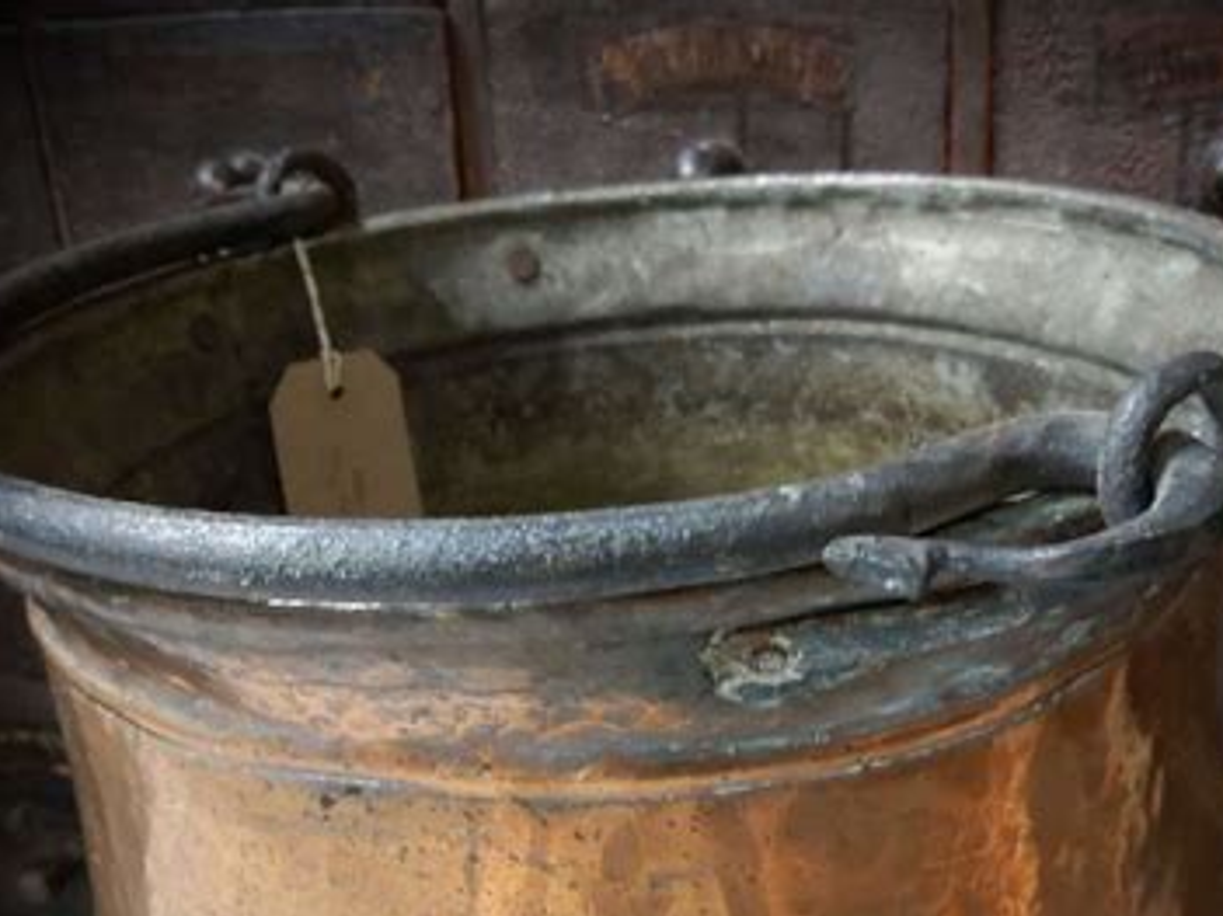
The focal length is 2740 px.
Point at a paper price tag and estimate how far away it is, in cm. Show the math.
Position in the image: (343, 440)
Endpoints: (315, 360), (371, 513)
Apparent size = √((371 - 315)² + (513 - 360)²) = 163 px
Physical size ≈ 5.4 cm
Depth = focal length × physical size / apparent size = 2740 × 5.4 / 163 = 90.8 cm
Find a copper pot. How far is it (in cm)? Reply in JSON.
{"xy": [642, 722], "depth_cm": 63.4}
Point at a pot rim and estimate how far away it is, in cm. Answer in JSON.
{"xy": [472, 541], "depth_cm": 58.5}
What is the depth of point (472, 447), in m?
0.963
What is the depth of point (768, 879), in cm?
65.5
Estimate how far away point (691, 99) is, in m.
1.032
